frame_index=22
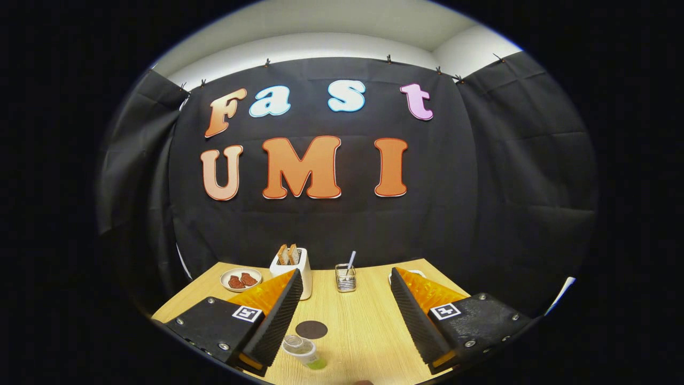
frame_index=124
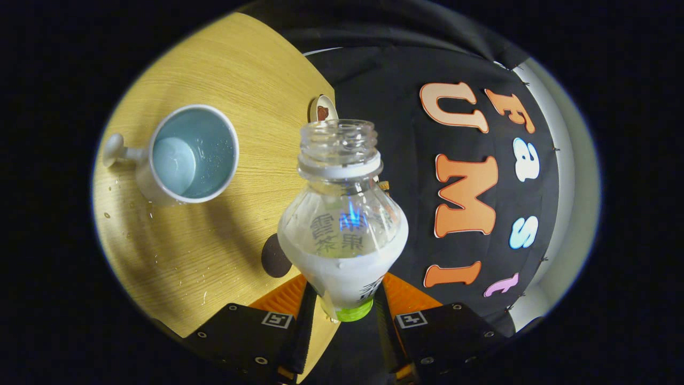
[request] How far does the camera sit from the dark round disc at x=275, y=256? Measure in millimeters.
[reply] ~281 millimeters
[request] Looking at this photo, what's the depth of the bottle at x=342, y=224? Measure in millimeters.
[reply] ~70 millimeters
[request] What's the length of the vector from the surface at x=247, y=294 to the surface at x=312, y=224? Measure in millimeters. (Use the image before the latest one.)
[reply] ~671 millimeters
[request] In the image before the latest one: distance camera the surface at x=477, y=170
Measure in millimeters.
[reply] ~797 millimeters
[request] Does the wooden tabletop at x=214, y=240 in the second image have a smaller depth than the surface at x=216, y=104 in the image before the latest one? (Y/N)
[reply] Y
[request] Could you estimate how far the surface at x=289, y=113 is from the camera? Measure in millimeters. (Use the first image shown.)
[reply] ~720 millimeters
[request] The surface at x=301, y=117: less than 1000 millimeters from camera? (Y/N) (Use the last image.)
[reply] Y
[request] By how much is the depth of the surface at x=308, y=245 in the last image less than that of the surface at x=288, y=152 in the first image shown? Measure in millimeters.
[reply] 653 millimeters
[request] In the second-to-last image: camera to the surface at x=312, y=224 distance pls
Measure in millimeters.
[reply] ~750 millimeters
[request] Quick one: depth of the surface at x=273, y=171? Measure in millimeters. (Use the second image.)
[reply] ~300 millimeters
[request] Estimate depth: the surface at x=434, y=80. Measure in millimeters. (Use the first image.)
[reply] ~769 millimeters
